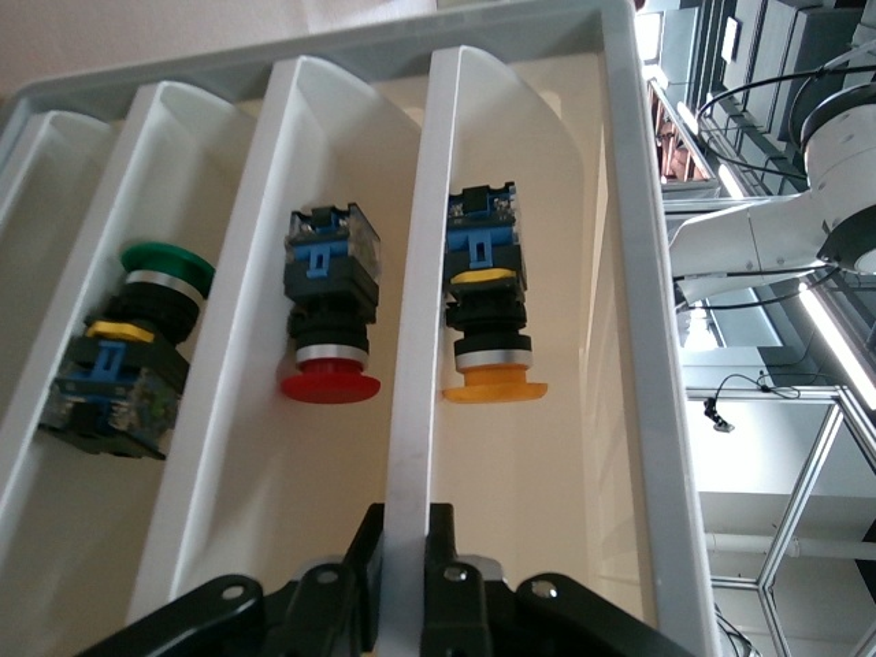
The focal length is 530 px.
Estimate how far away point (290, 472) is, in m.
0.200
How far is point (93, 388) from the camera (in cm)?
17.7
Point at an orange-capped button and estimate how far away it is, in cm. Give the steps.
Pixel: (493, 320)
Edges: (473, 186), (496, 401)
Apparent size = sqrt((496 - 473)^2 + (401 - 186)^2) = 216 px
Real size ≈ 8.0 cm
Depth = focal length * real size / apparent size = 530 * 8.0 / 216 = 19.6 cm
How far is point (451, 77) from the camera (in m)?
0.199
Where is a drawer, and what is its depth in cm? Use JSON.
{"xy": [414, 245], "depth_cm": 17.4}
